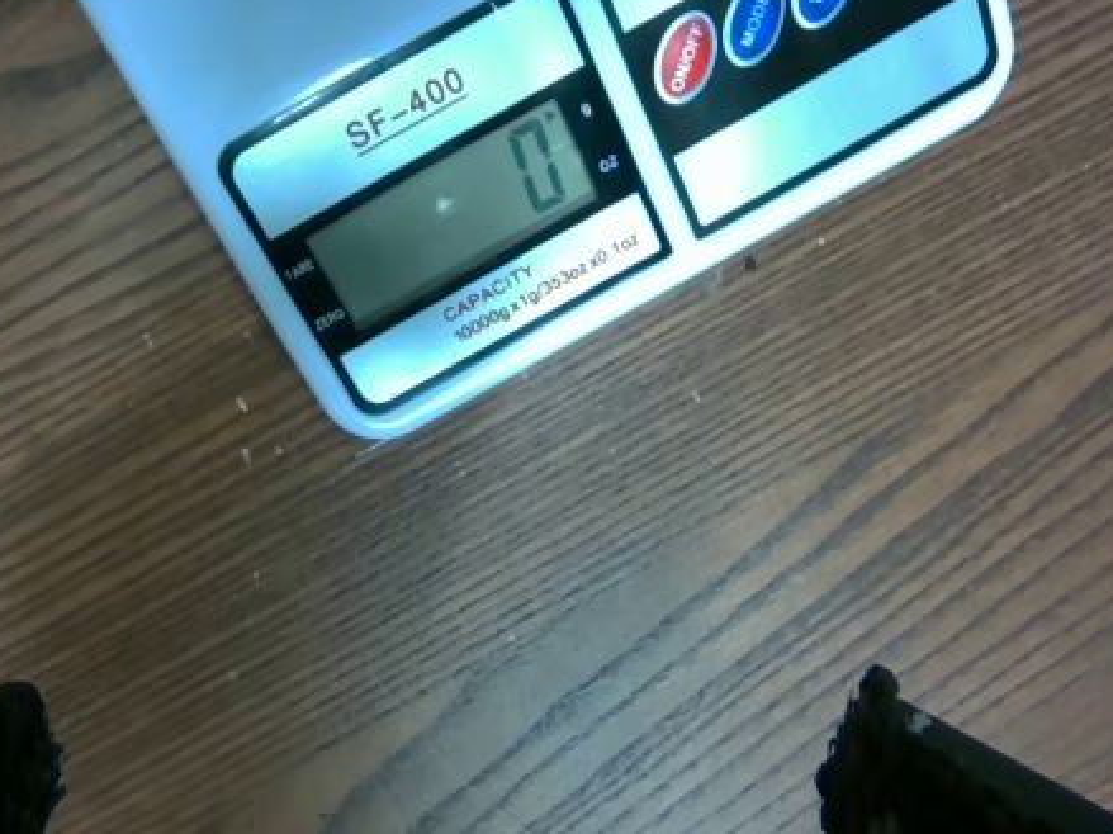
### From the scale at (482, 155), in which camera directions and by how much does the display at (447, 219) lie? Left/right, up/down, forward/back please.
0.6 centimeters left, 1.1 centimeters down and 0.3 centimeters forward

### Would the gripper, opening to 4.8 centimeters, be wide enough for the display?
yep

